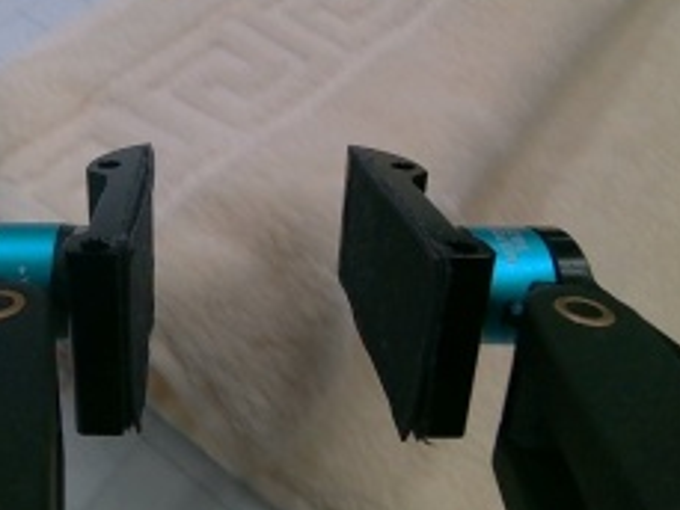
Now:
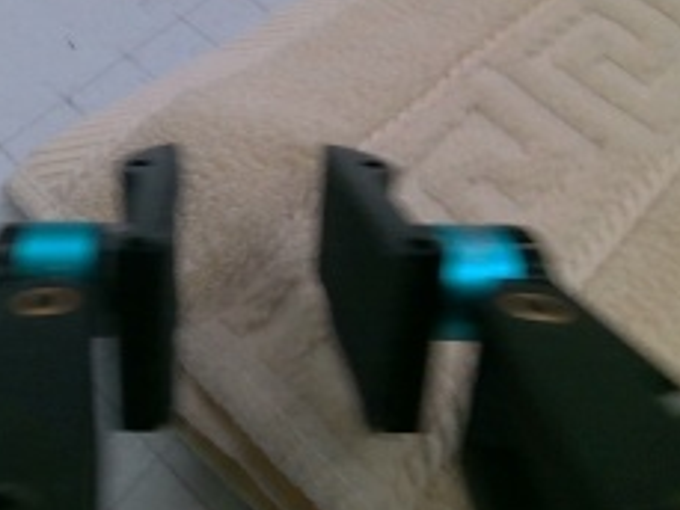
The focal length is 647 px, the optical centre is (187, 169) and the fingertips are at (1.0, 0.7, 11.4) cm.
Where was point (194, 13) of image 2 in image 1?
[31, 8]
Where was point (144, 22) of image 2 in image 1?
out of view
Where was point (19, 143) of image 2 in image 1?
out of view
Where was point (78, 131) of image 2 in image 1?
out of view
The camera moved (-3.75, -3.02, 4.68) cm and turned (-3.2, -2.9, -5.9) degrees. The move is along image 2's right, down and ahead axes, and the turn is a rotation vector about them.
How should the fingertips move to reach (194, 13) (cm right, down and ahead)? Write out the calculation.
In image 1: (31, 8)
Lens distortion: small
Corrected for the turn = (31, 8) rotated by (3.2, 2.9, 5.9) degrees = (82, -43)
Parallax in x = 82 - 194 = -112 px
Pixels from centre = 82 - 187 = -105 px
Depth = (focal length · move right - pixels from centre · move ahead) / parallax = (647 · (-3.75) - (-105) · 4.68) / (-112) = (-2426.25 - (-491.4)) / (-112) = -1934.85 / (-112) = 17.3 cm
Right of the camera = (x - centre x) · depth / focal length = (194 - 187) · 17.3 / 647 = 0.2 cm
Down from the camera = (y - centre y) · depth / focal length = (13 - 169) · 17.3 / 647 = -4.2 cm
Offset = (right, down, depth) - fingertips = (0.2, -4.2, 17.3) - (1.0, 0.7, 11.4) = (-0.8, -4.9, 5.9) cm
Between the fingers? no
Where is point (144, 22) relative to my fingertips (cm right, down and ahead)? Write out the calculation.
In image 1: out of view, so can't triangulate
Depth by eye ≈ 17.0 cm
Right of the camera = (x - centre x) · depth / focal length = (144 - 187) · 17.0 / 647 = -1.1 cm
Down from the camera = (y - centre y) · depth / focal length = (22 - 169) · 17.0 / 647 = -3.9 cm
Offset = (right, down, depth) - fingertips = (-1.1, -3.9, 17.0) - (1.0, 0.7, 11.4) = (-2.1, -4.6, 5.6) cm
Between the fingers? no
